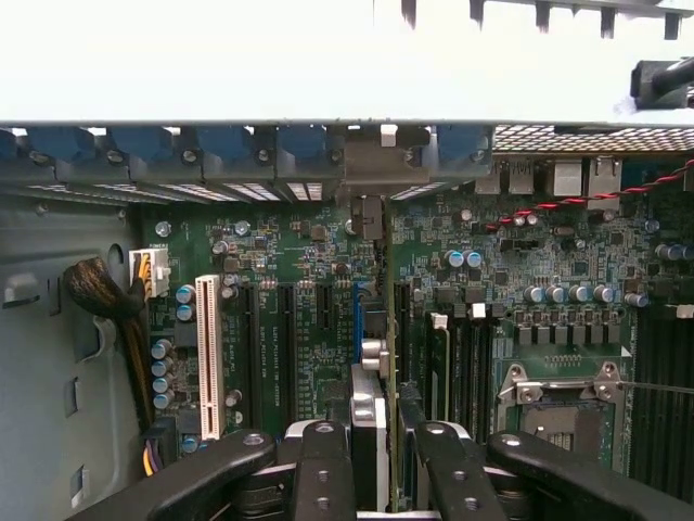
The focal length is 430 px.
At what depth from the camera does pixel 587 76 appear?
82 millimetres

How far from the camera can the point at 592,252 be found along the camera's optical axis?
240mm

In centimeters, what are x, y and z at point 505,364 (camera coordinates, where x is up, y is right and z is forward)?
(-5.6, 9.1, 24.2)

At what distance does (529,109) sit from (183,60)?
6.5 centimetres

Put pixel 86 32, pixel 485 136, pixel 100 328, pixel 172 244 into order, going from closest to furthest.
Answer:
pixel 86 32 → pixel 485 136 → pixel 100 328 → pixel 172 244

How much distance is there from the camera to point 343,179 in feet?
0.409

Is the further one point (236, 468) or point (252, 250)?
point (252, 250)

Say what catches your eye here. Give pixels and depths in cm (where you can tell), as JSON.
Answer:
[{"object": "gpu", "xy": [369, 418]}, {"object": "motherboard", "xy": [304, 271], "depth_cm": 23.2}]

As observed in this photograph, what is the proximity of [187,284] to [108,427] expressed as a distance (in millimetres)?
77

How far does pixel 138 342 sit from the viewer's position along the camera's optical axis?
0.215 m

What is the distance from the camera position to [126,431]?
0.217 meters

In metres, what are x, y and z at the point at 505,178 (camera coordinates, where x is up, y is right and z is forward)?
(0.045, 0.083, 0.221)

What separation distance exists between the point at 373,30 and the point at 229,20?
26 millimetres

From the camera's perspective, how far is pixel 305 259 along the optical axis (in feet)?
0.758

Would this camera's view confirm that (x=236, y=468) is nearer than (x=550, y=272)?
Yes

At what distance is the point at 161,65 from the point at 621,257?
254 millimetres

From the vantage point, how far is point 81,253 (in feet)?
0.591

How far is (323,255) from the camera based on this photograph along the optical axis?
231 millimetres
